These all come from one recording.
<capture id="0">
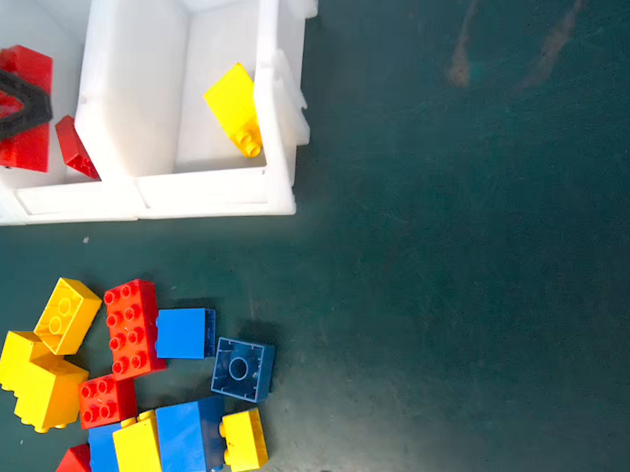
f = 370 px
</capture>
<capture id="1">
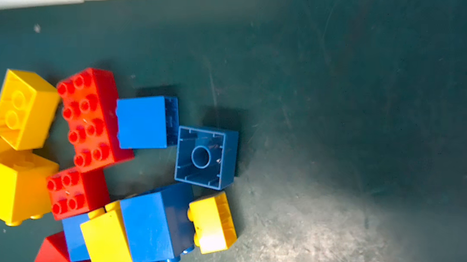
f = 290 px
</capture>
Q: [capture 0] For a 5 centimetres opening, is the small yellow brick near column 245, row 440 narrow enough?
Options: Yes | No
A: Yes
